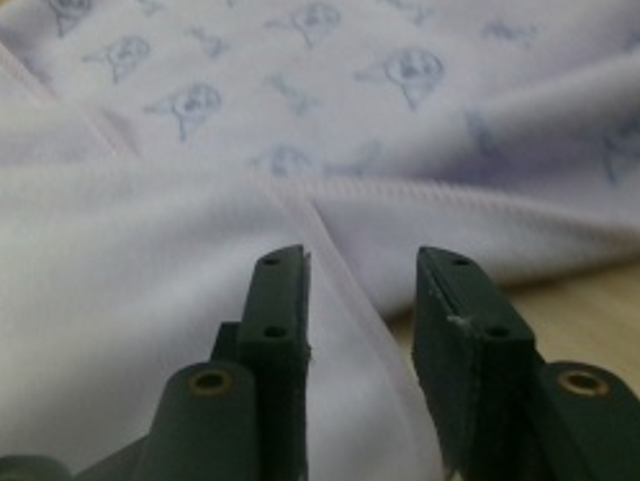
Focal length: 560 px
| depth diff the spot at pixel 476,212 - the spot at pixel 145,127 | -0.066 m |
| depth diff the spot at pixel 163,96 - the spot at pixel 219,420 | 0.160 m |
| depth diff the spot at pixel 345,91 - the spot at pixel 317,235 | 0.047 m |
